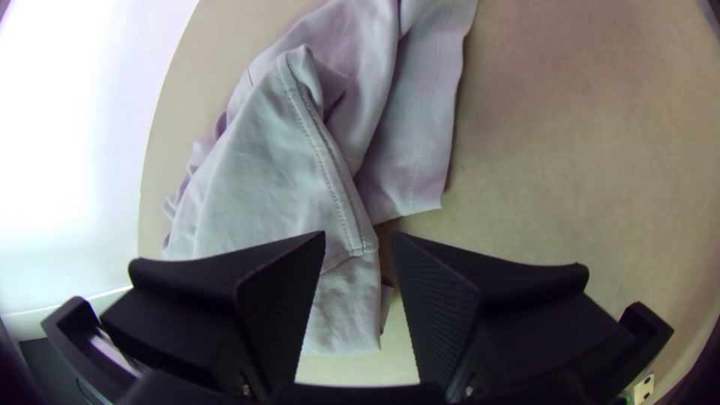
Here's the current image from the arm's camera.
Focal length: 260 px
[INFO] nearest to cam (the shirt at (262, 181)|the point at (152, 100)): The shirt at (262, 181)
[INFO] depth of the point at (422, 180): 13.4 cm
[INFO] proximity winner the point at (519, 30) vs the point at (244, 23): The point at (519, 30)
